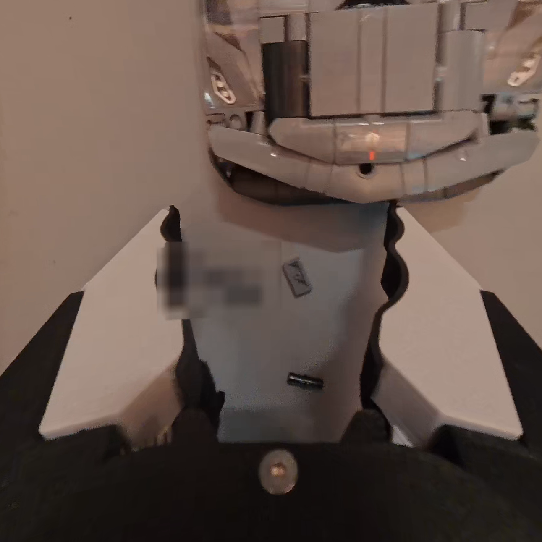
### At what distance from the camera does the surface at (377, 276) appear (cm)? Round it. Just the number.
16

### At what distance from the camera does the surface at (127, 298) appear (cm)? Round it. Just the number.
9

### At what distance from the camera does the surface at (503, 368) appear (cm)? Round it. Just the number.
7

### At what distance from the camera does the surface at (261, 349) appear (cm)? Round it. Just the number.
16

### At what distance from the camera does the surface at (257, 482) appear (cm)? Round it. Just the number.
5

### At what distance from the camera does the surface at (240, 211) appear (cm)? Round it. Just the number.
16

